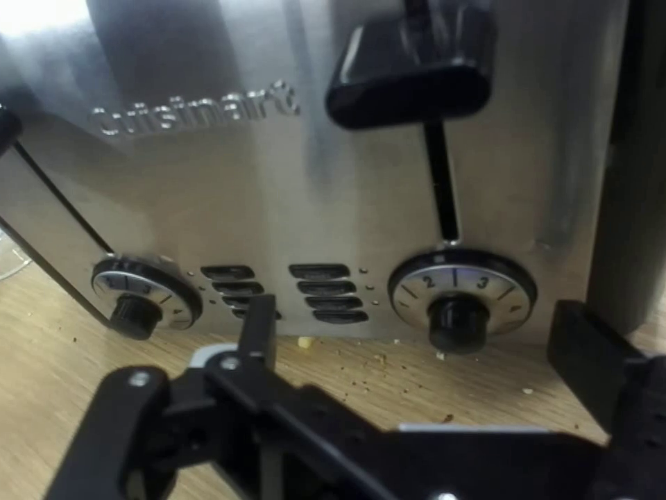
- In three-dimensional space, how far apart are pixel (270,379) and pixel (166,320)?
- 138 mm
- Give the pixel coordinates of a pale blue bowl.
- There isn't a pale blue bowl in this view.
- Where in the image can you see any knobs?
- (458,322)
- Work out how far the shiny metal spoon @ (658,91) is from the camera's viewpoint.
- There isn't a shiny metal spoon in this view.
